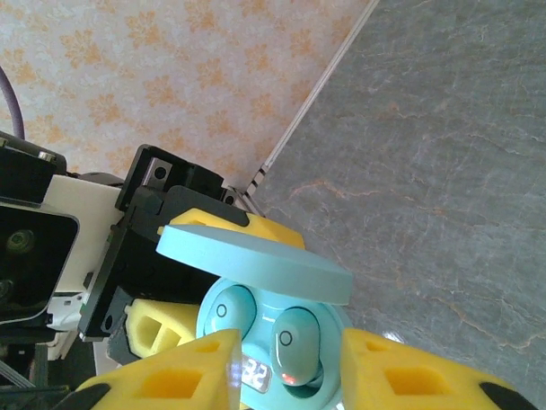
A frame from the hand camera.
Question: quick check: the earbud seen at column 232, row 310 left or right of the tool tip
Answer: Left.

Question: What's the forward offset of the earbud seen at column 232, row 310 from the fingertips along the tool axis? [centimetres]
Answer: 1.9 centimetres.

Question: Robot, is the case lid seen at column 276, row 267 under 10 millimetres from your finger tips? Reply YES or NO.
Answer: NO.

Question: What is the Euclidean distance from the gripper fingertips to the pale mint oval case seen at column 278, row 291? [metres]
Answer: 0.024 metres.

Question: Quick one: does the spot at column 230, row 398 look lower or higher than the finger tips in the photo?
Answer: Lower.

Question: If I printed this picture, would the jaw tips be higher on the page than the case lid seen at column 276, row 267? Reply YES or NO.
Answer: NO.

